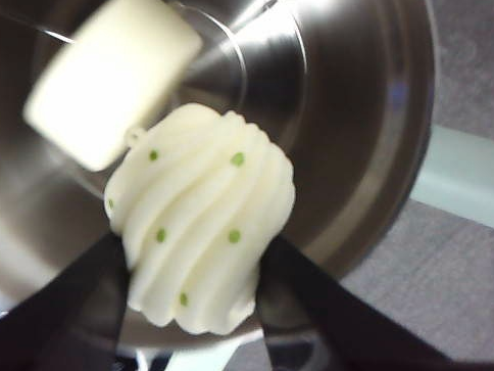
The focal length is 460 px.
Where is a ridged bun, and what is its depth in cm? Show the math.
Position in the image: (202, 219)
Edges: (150, 323), (233, 111)
Apparent span = sqrt((233 - 150)^2 + (323 - 111)^2) = 228 px
True span ≈ 5.3 cm
Distance = focal length * true span / apparent span = 460 * 5.3 / 228 = 10.7 cm
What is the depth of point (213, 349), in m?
0.139
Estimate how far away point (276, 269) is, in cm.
9.6
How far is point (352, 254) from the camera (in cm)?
13.2
